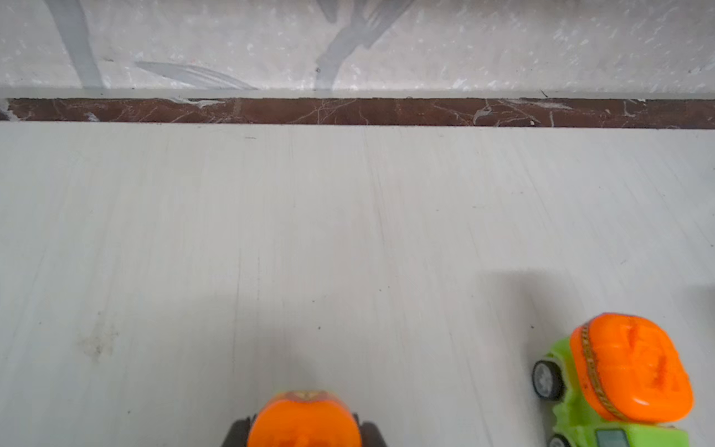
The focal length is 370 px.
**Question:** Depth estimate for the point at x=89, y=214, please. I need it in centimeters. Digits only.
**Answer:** 15.1

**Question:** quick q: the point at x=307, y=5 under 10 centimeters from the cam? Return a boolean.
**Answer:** False

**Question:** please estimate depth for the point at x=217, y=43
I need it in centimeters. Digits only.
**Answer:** 30.4

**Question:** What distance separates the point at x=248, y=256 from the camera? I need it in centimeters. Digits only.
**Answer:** 15.4

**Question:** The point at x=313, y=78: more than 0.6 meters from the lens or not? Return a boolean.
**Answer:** False

